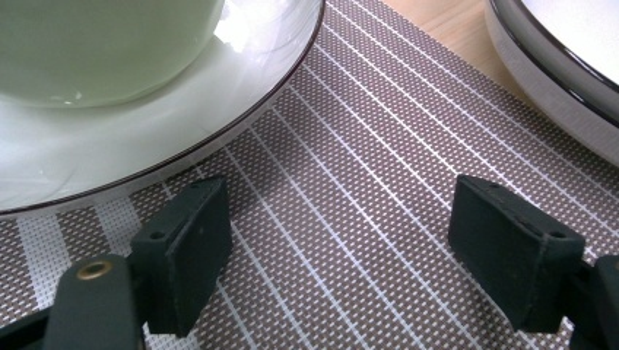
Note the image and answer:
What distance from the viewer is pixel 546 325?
0.218 feet

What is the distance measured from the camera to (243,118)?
92 mm

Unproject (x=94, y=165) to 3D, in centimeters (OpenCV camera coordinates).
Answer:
(-8.0, -0.3, 11.6)

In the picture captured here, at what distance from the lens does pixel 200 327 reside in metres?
0.091

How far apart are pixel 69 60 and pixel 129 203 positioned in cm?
4.9

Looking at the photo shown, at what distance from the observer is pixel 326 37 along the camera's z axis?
155 millimetres

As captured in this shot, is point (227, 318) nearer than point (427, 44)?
Yes

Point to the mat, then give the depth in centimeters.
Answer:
(351, 168), 11.8 centimeters

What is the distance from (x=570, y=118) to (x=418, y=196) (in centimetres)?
5.3

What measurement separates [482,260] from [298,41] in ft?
0.307

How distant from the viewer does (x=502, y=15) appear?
0.112 m

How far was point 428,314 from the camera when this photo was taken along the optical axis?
0.093 m

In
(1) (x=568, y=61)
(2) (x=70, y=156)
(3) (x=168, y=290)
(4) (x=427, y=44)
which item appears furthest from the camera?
(4) (x=427, y=44)

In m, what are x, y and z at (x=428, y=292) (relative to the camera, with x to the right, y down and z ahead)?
(0.036, 0.036, 0.097)

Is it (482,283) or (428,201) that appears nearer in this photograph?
(482,283)

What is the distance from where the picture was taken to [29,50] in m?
0.076

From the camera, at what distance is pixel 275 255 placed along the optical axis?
0.102 m

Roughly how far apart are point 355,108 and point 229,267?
7.9 cm
